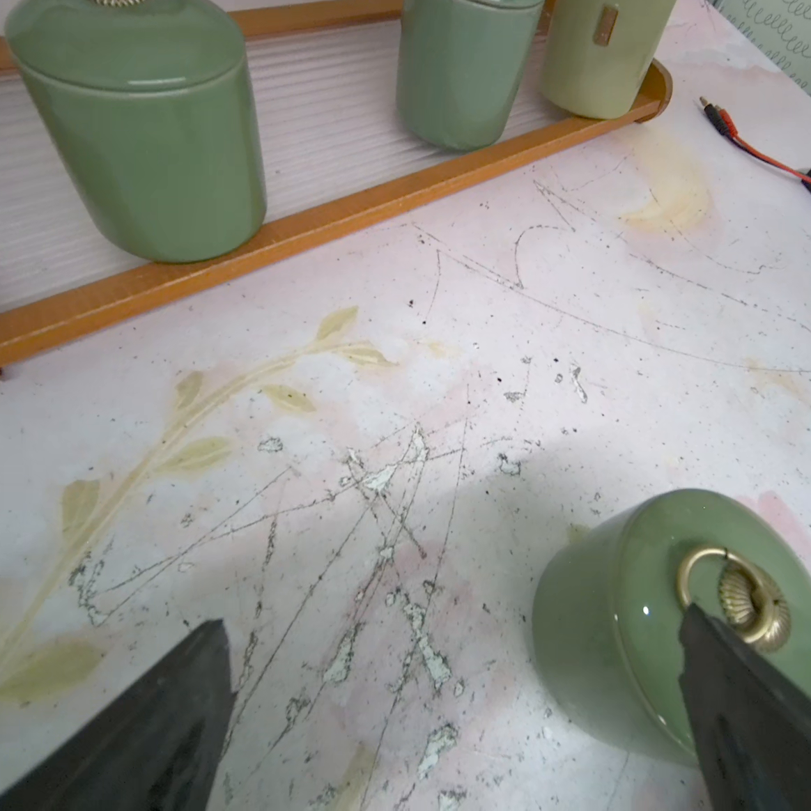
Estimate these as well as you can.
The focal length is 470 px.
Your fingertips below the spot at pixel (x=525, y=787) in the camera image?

no

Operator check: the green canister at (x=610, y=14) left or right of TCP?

right

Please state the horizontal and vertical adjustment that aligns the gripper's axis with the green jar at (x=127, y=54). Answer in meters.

left by 0.109, up by 0.108

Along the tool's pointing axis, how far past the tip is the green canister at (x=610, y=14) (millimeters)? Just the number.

308

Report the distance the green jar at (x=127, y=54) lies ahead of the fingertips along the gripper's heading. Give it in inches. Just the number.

4.8

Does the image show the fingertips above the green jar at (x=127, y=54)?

no

